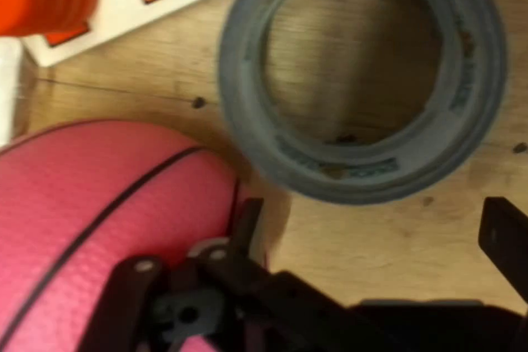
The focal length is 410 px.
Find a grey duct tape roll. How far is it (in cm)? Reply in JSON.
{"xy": [355, 175], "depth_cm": 15.4}
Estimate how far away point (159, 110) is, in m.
0.19
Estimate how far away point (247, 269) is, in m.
0.11
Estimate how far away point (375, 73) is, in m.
0.18
